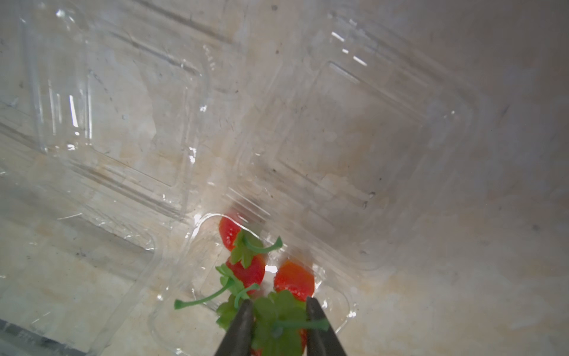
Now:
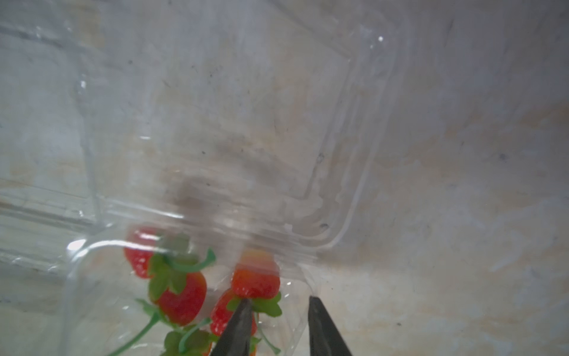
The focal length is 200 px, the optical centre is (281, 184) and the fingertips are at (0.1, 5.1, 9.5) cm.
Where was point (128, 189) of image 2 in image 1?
[207, 185]
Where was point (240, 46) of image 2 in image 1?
[325, 94]
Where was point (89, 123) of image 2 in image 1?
[192, 130]
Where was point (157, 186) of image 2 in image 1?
[230, 189]
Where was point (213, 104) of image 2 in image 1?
[292, 134]
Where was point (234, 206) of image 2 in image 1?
[291, 218]
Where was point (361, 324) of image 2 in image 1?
[378, 349]
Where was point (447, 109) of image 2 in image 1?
[493, 178]
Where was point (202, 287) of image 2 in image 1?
[261, 270]
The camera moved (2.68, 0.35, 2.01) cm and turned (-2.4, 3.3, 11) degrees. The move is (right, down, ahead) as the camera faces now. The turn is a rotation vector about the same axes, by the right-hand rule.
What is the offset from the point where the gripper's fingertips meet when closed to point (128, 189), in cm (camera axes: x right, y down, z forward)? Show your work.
Match in image 1: (207, 185)
Lens distortion: small
Without the rotation = (207, 185) rotated by (2.4, -3.3, -11) degrees = (195, 192)
Parallax in x = 195 - 128 = 67 px
Pixels from centre = 195 - 281 = -86 px
Depth = (focal length * move right - pixels from centre * move ahead) / parallax = (200 * 2.68 - (-86) * 2.01) / 67 = (536 - (-172.86)) / 67 = 708.86 / 67 = 10.6 cm
Right of the camera = (x - centre x) * depth / focal length = (128 - 281) * 10.6 / 200 = -8.1 cm
Down from the camera = (y - centre y) * depth / focal length = (189 - 184) * 10.6 / 200 = 0.3 cm
From the fingertips = (right, down, depth) - fingertips = (-8.1, 0.3, 10.6) - (0.1, 5.1, 9.5) = (-8.2, -4.8, 1.1) cm
Between the fingers? no
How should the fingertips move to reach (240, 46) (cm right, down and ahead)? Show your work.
Match in image 1: (325, 94)
Lens distortion: small
Without the rotation = (325, 94) rotated by (2.4, -3.3, -11) degrees = (295, 79)
Parallax in x = 295 - 240 = 55 px
Pixels from centre = 295 - 281 = 14 px
Depth = (focal length * move right - pixels from centre * move ahead) / parallax = (200 * 2.68 - 14 * 2.01) / 55 = (536 - 28.14) / 55 = 507.86 / 55 = 9.2 cm
Right of the camera ~ -1.9 cm
Down from the camera ~ -6.0 cm
From the fingertips = (right, down, depth) - fingertips = (-1.9, -6.0, 9.2) - (0.1, 5.1, 9.5) = (-2.0, -11.1, -0.3) cm
Between the fingers? no
